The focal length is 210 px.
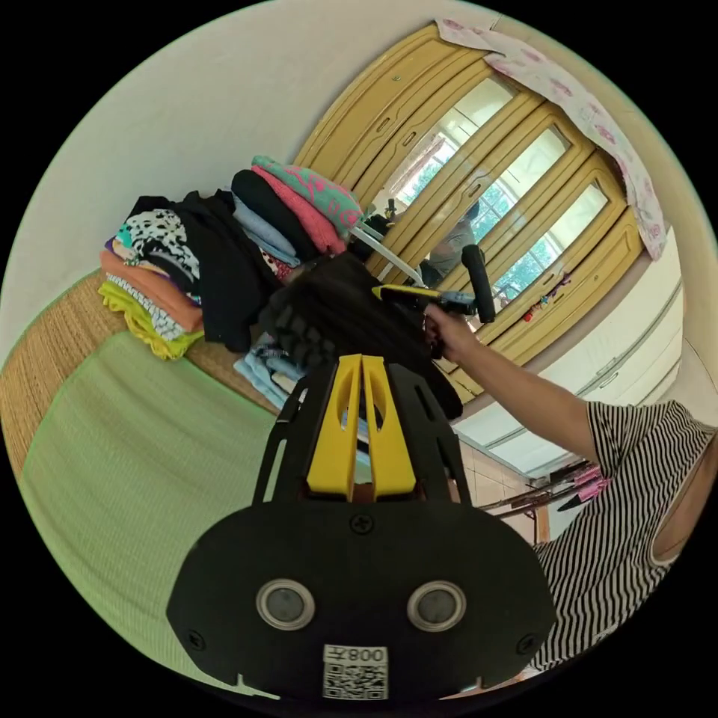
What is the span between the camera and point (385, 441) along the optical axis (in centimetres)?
7.6

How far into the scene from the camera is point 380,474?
66mm

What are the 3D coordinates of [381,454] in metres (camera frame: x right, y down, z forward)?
(0.007, 0.032, 0.072)

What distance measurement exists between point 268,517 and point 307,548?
1.4 cm

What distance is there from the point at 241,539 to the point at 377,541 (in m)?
0.037

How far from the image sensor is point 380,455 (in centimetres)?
7.2

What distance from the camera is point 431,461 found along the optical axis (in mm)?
68

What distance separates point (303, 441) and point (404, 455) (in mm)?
38

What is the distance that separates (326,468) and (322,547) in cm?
2.8

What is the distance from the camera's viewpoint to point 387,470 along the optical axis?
0.219 feet

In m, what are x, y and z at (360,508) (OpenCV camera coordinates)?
(0.000, 0.040, 0.051)

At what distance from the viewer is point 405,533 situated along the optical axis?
44 millimetres

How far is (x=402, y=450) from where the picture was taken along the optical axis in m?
0.073

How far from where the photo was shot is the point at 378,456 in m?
0.071

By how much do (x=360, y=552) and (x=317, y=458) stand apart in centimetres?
3.6

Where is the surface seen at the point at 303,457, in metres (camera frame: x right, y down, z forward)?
(-0.021, 0.032, 0.069)

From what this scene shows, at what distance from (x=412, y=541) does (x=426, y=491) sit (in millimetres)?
19

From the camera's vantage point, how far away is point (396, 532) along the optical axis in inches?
1.77
